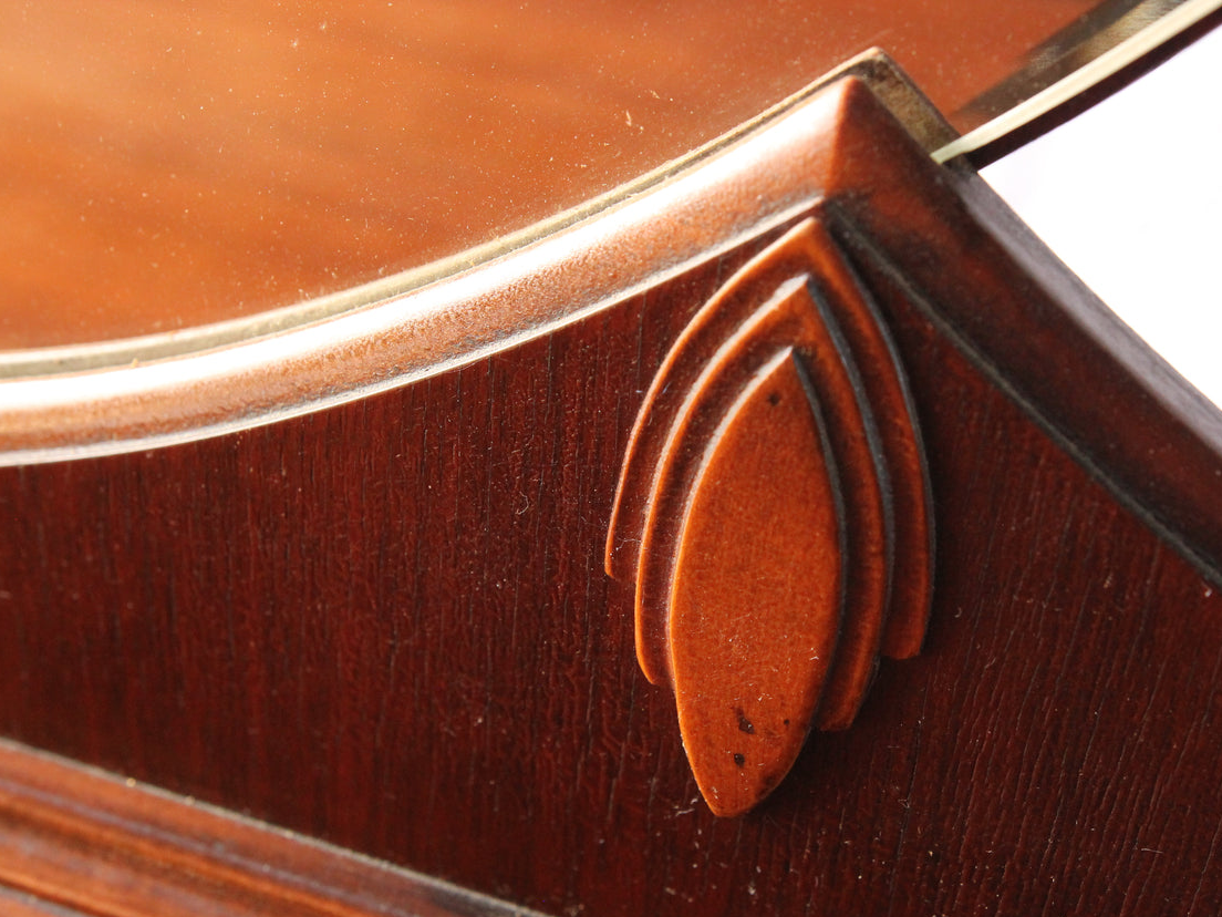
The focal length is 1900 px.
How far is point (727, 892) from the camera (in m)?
0.229
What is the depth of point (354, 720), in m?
0.241
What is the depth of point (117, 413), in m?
0.232
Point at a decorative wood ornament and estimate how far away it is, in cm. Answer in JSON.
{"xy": [775, 516], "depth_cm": 20.2}
